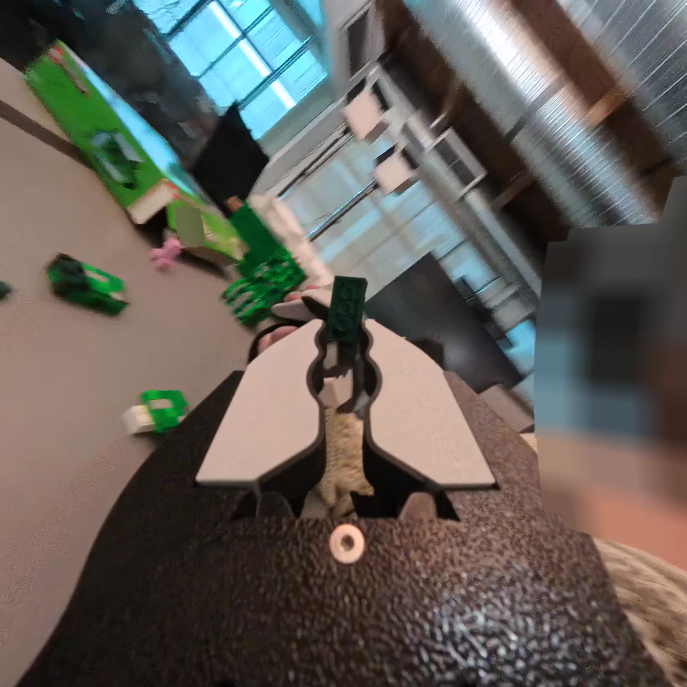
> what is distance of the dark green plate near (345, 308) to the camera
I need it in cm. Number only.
14.4
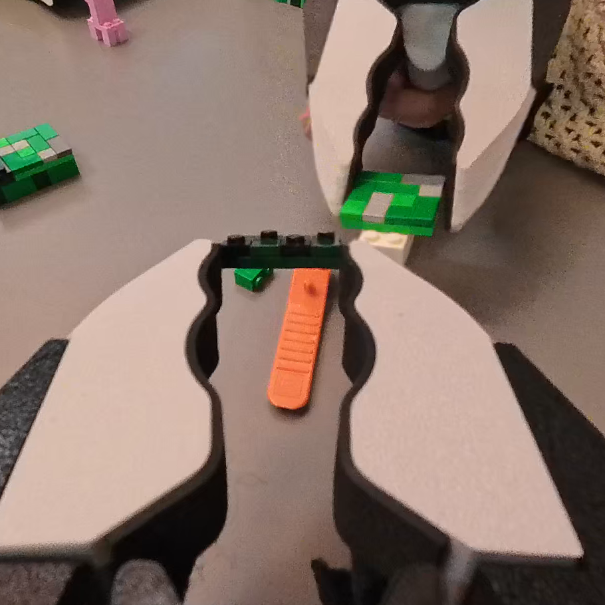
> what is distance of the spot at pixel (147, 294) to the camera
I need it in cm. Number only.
10.3
